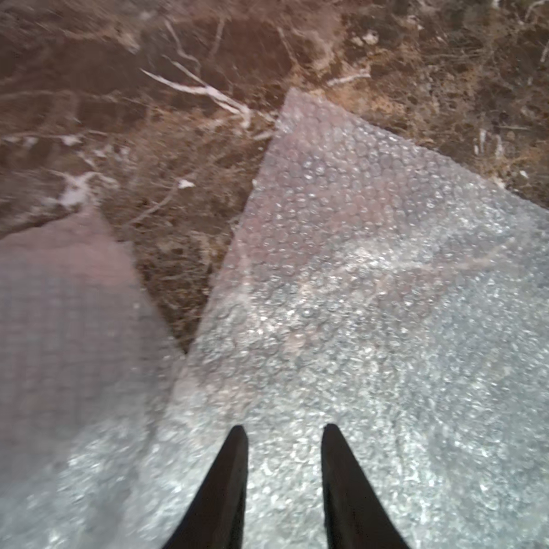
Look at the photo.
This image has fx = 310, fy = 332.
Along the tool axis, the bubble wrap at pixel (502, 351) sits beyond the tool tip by 115 millimetres.
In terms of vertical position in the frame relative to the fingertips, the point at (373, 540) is further down.
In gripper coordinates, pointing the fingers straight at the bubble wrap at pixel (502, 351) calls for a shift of 163 millimetres right and 69 millimetres down.
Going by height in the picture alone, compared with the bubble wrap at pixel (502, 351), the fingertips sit lower.
